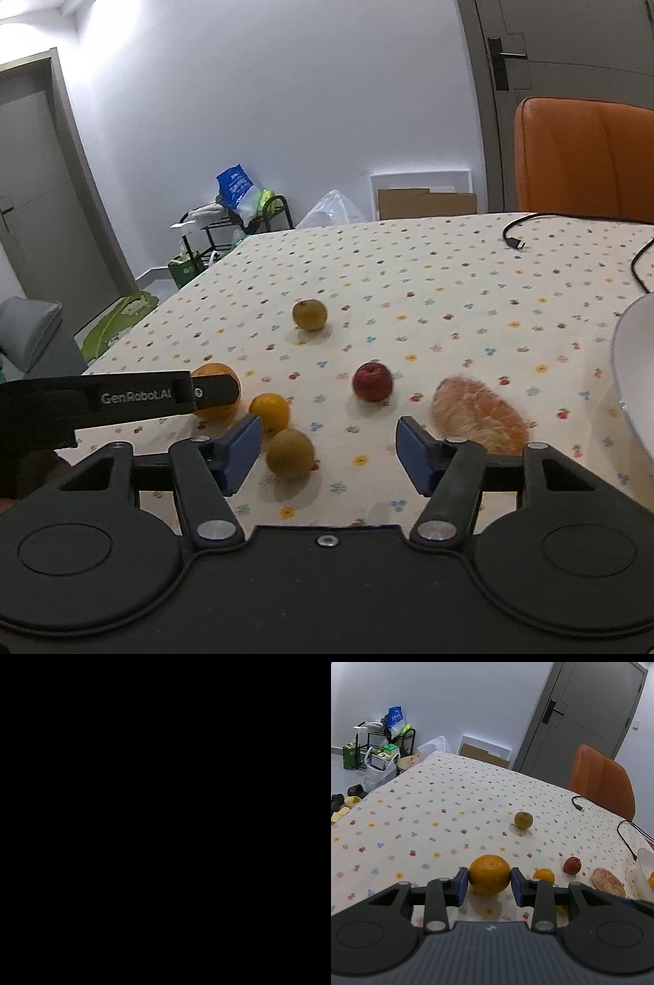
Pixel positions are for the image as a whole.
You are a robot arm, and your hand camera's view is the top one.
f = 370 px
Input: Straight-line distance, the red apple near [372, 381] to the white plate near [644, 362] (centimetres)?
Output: 17.2 cm
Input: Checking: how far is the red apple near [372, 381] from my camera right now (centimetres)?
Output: 22.0 cm
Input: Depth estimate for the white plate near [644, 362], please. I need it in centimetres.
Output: 16.4 cm
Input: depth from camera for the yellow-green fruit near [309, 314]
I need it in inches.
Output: 11.8 in
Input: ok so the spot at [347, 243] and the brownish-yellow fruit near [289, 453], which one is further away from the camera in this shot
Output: The spot at [347, 243]
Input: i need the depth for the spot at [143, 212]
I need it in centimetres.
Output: 235.2 cm
